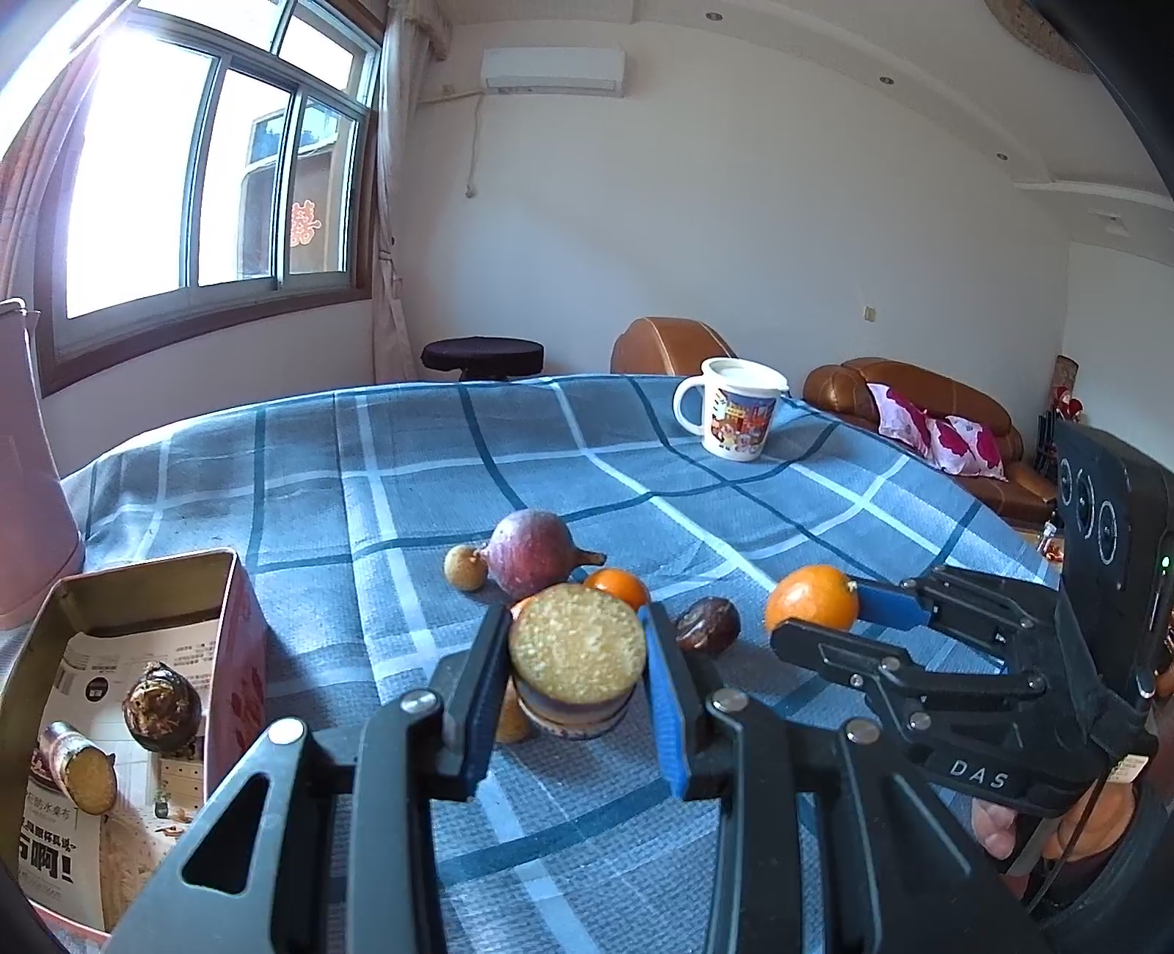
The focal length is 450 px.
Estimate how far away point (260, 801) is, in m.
0.048
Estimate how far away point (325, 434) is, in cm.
35.8
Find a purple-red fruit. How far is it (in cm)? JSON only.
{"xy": [529, 553], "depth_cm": 22.5}
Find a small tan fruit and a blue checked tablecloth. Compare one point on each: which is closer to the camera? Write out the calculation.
Small tan fruit: at (465, 567), depth ≈ 24.5 cm
Blue checked tablecloth: at (412, 514), depth ≈ 31.2 cm
Depths: 24.5 < 31.2
Closer to the camera: small tan fruit
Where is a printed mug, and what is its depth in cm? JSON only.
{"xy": [736, 416], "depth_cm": 45.2}
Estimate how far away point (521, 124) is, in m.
1.813
